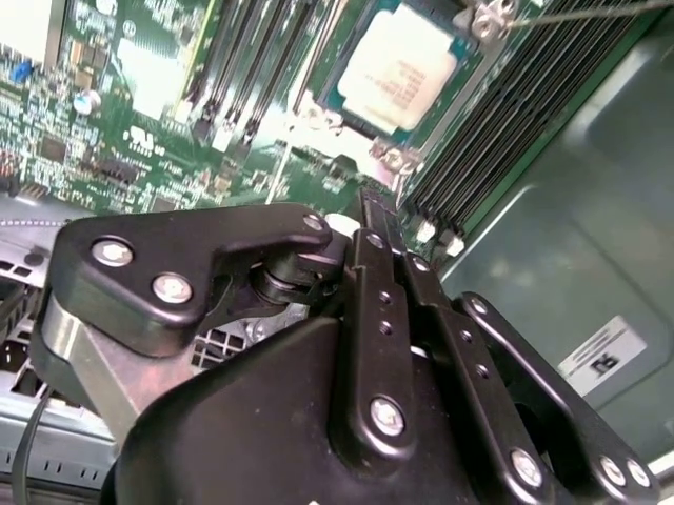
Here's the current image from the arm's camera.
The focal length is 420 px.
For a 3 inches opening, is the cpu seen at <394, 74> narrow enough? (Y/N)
Y
